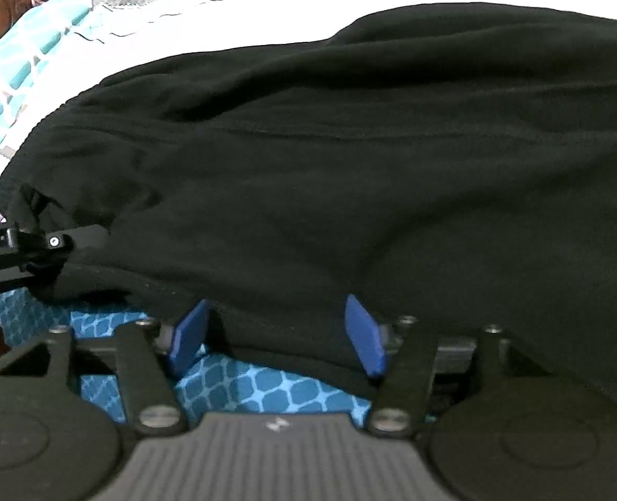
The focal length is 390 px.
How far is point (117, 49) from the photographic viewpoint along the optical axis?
0.475 metres

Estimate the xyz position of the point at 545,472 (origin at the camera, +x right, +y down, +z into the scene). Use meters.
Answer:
(0.034, 0.032, 0.041)

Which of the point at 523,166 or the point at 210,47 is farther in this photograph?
the point at 210,47

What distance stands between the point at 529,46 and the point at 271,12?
0.847 feet

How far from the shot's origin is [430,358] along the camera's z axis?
0.265ft

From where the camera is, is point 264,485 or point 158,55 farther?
point 158,55

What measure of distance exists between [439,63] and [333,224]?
0.292 feet

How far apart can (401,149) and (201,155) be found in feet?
0.311

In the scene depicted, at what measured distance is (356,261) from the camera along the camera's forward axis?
0.139 m

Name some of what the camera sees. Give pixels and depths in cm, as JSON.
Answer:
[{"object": "pants", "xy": [388, 164], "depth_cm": 14.7}]

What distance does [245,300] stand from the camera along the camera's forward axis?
0.144 metres

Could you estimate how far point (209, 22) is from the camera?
0.368m

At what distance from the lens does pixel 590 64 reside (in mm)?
124

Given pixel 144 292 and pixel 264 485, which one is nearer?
pixel 264 485

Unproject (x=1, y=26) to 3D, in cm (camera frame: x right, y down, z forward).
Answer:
(-75.0, -53.5, 61.5)

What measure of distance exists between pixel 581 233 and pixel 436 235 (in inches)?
2.14

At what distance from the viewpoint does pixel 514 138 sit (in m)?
0.134

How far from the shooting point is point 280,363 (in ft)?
0.425
